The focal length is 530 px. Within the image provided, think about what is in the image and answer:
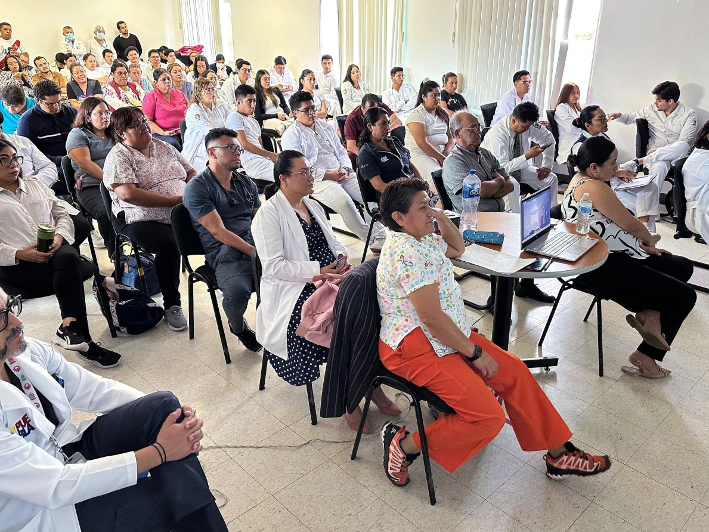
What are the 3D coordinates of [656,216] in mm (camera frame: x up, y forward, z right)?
(407, 4330, 2474)

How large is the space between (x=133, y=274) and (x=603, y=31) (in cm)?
566

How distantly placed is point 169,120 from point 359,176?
3.11 meters

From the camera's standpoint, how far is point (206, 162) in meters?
5.03

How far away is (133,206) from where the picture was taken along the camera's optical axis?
3167mm

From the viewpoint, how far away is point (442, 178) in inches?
137

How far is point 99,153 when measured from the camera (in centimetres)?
371

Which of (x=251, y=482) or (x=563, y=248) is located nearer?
(x=251, y=482)

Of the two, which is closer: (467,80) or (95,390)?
(95,390)

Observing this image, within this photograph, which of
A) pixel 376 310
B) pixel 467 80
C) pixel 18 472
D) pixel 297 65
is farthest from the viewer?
pixel 297 65

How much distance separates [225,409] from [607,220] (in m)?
2.06

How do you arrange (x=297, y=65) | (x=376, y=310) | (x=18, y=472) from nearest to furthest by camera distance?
1. (x=18, y=472)
2. (x=376, y=310)
3. (x=297, y=65)

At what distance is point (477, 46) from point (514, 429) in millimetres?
6906

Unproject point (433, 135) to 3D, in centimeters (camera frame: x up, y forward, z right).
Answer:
(128, 518, 77)

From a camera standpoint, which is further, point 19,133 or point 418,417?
point 19,133

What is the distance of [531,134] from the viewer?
4355 mm

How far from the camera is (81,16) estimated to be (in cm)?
1150

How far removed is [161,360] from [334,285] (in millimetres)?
1246

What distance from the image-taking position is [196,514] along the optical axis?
143cm

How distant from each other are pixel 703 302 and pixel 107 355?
3.61m

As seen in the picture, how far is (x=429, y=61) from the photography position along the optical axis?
8.45m

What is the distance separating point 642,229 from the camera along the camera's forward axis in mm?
2581

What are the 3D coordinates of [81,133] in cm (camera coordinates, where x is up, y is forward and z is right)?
(91, 364, -187)
